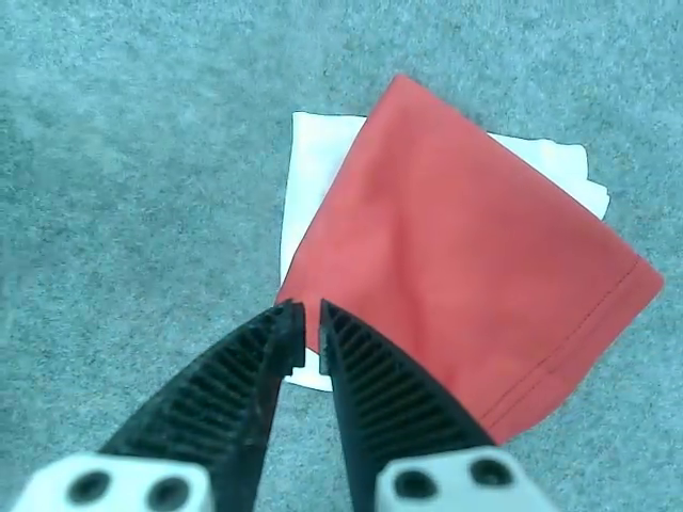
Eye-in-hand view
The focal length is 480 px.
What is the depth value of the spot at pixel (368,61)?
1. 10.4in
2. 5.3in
1.
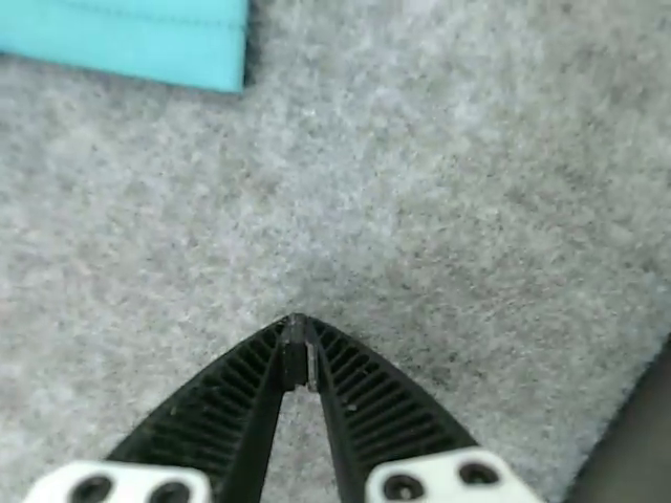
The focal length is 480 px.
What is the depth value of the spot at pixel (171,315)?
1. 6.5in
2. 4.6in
2.
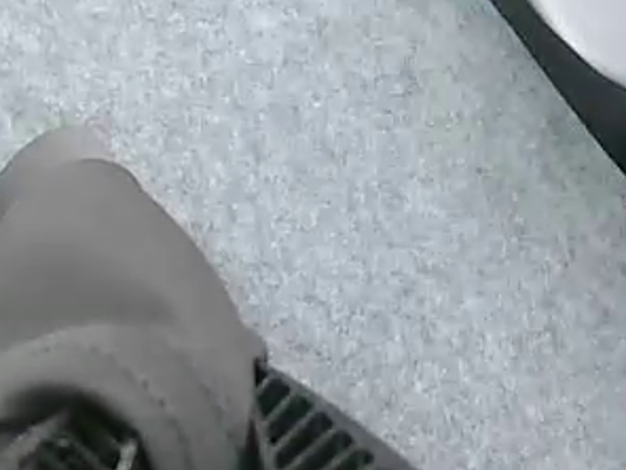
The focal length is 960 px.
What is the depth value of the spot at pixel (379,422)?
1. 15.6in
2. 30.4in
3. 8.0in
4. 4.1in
1.
